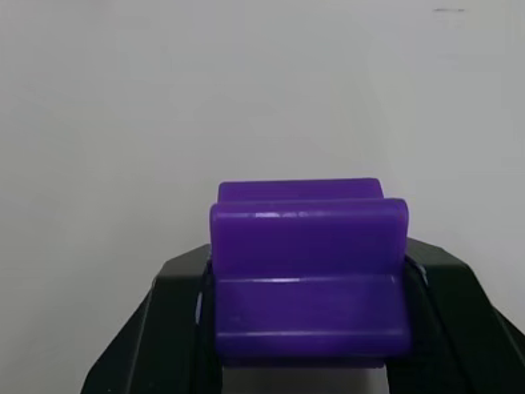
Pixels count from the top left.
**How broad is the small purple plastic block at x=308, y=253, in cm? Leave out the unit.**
2.9

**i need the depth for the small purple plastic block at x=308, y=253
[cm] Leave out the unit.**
8.0

